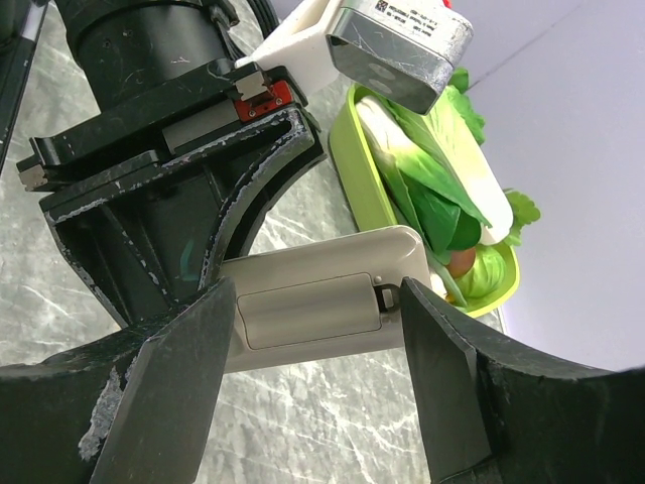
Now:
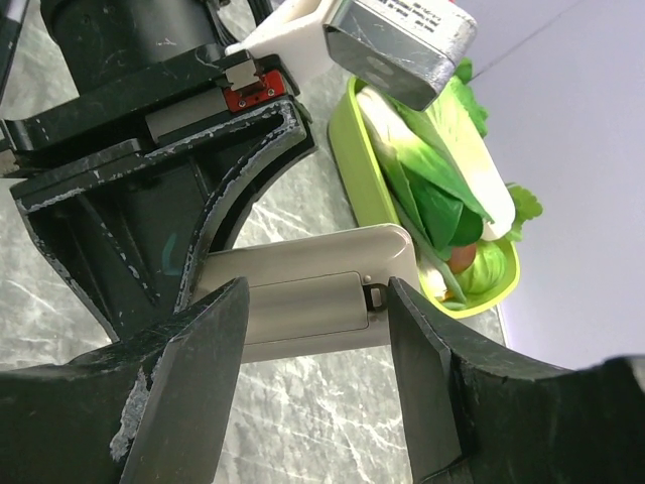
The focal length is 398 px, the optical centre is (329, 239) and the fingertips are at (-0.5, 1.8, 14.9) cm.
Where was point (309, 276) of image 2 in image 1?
[318, 279]
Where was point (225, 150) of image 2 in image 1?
[237, 159]
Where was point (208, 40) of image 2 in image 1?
[218, 56]
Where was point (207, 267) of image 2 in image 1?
[222, 272]
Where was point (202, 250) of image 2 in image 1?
[217, 255]
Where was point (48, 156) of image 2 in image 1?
[74, 170]
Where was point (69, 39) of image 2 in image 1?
[91, 62]
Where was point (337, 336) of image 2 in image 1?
[349, 338]
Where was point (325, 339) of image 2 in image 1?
[336, 341]
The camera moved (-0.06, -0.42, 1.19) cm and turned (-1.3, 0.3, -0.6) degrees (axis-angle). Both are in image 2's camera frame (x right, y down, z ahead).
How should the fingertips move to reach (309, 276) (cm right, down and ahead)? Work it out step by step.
Match in image 1: (318, 279)
Lens distortion: small
Corrected for the turn = (318, 279) rotated by (1.3, -0.3, 0.6) degrees = (316, 270)
Disparity in x = 316 - 309 = 7 px, too small to triangulate
Estimated depth ≈ 15.3 cm
Right of the camera = (x - centre x) * depth / focal length = (309 - 329) * 15.3 / 398 = -0.8 cm
Down from the camera = (y - centre y) * depth / focal length = (276 - 239) * 15.3 / 398 = 1.4 cm
Offset = (right, down, depth) - fingertips = (-0.8, 1.4, 15.3) - (-0.5, 1.8, 14.9) = (-0.3, -0.4, 0.4) cm
Would the fingertips close on that exact spot? maybe
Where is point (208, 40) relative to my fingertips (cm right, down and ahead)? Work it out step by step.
Match in image 1: (218, 56)
Lens distortion: small
Corrected for the turn = (218, 56) rotated by (1.3, -0.3, 0.6) degrees = (217, 43)
Disparity in x = 217 - 208 = 9 px, too small to triangulate
Estimated depth ≈ 14.0 cm
Right of the camera = (x - centre x) * depth / focal length = (208 - 329) * 14.0 / 398 = -4.3 cm
Down from the camera = (y - centre y) * depth / focal length = (40 - 239) * 14.0 / 398 = -7.0 cm
Offset = (right, down, depth) - fingertips = (-4.3, -7.0, 14.0) - (-0.5, 1.8, 14.9) = (-3.8, -8.8, -0.9) cm
Would the fingertips close on that exact spot? no
